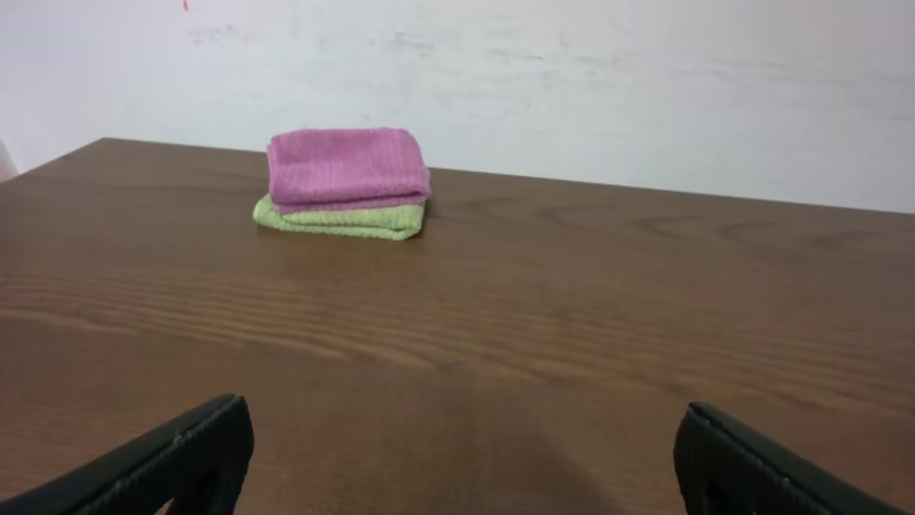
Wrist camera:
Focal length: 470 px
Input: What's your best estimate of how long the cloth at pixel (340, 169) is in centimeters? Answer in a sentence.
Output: It's 15.0 cm long.
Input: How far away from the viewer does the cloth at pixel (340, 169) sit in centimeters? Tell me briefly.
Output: Looks like 46.6 cm.
